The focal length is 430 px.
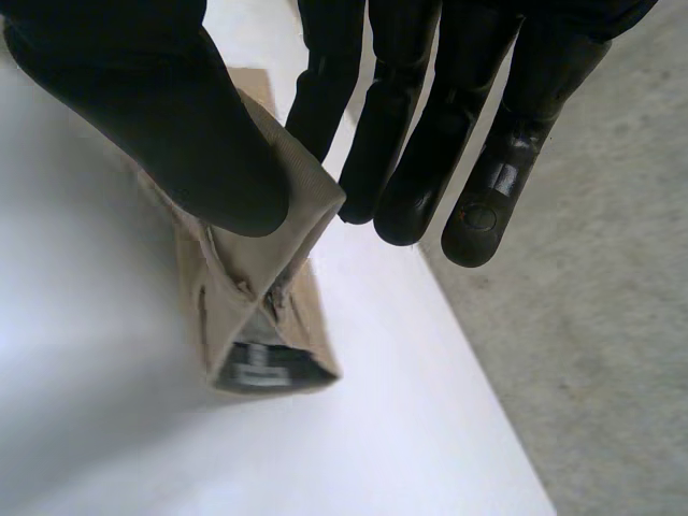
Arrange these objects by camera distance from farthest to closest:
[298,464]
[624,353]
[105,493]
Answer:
[624,353] → [298,464] → [105,493]

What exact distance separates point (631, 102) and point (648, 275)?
0.783ft

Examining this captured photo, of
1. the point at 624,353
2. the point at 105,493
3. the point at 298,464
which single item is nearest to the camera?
the point at 105,493

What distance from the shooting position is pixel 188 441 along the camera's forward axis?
1.039 ft

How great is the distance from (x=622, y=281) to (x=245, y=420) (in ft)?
1.795

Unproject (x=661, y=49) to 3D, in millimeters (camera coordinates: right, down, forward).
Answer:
(421, -268, 551)

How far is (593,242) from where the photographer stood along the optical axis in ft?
2.015

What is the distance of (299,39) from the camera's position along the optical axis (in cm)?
85.4

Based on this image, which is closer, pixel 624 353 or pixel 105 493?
pixel 105 493

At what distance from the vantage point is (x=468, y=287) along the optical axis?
731 millimetres

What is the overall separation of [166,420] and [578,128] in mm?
642

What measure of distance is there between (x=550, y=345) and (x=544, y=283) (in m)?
0.098

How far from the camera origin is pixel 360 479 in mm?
413

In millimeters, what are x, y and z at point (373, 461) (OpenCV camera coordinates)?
(35, 216, 438)

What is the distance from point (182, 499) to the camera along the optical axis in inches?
11.45

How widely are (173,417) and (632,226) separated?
618 mm

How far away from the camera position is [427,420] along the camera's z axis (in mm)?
552

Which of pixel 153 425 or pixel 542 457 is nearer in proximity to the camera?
pixel 153 425

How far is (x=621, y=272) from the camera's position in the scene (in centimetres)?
59.6

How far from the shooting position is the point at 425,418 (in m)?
0.551

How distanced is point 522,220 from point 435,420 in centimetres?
33.6

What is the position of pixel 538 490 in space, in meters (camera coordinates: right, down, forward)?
(0.317, 0.379, 0.672)

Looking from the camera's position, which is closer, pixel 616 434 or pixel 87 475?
pixel 87 475
